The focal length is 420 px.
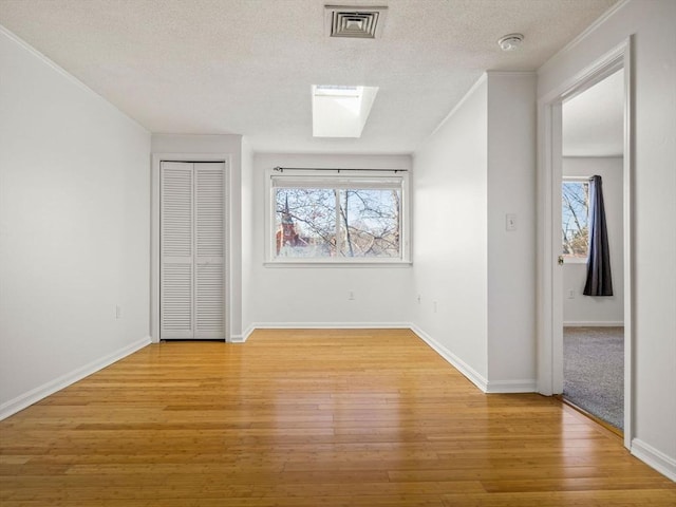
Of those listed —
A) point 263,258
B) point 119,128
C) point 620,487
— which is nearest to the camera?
point 620,487

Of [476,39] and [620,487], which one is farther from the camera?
[476,39]

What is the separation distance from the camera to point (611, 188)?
5.88 meters

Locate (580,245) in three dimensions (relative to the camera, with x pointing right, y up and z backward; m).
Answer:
(3.53, 0.12, -6.06)

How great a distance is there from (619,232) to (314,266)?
13.9 feet

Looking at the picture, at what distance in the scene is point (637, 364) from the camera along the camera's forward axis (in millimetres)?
2084

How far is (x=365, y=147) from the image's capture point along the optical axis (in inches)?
209

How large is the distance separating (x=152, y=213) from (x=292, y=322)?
2231 millimetres

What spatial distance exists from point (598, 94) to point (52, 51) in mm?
4423

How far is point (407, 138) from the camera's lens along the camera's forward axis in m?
4.92

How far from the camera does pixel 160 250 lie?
189 inches

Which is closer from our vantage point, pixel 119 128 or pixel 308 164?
pixel 119 128

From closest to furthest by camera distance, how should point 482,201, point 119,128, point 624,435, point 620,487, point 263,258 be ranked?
point 620,487, point 624,435, point 482,201, point 119,128, point 263,258

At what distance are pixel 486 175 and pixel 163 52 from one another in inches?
95.3

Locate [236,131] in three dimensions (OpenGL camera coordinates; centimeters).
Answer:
(-114, 136, -464)

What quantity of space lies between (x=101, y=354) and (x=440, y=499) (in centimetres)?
321

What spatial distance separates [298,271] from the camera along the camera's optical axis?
18.7ft

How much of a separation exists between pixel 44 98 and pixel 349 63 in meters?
2.17

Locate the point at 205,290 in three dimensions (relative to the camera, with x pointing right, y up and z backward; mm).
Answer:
(-1552, -439, -4875)

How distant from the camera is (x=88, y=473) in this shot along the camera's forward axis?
191 centimetres

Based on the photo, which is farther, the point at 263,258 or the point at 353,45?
the point at 263,258

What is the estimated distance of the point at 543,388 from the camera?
3010mm

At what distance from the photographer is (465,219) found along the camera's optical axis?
3.60 metres
